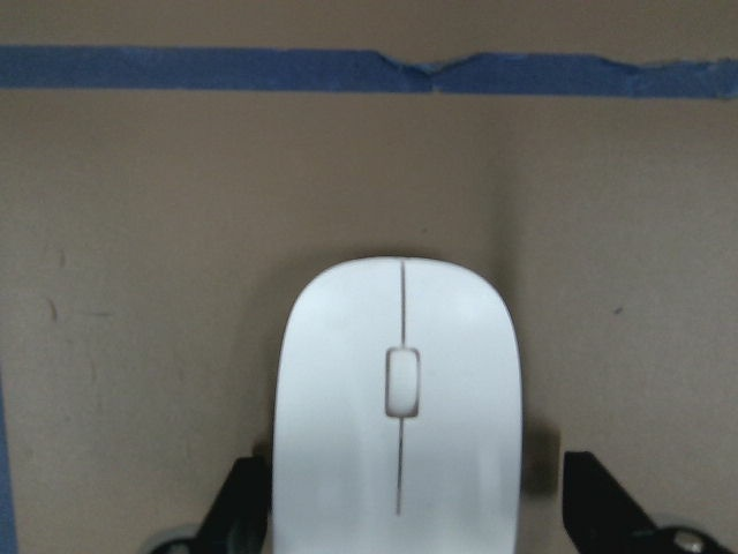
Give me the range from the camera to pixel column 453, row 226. 137 millimeters from the camera.
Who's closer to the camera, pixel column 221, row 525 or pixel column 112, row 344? Pixel column 221, row 525.
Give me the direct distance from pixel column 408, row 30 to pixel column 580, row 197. It comes to 60 millimeters.
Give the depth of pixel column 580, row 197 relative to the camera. Depth: 137 millimeters.
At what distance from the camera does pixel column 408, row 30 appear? About 130 millimeters.
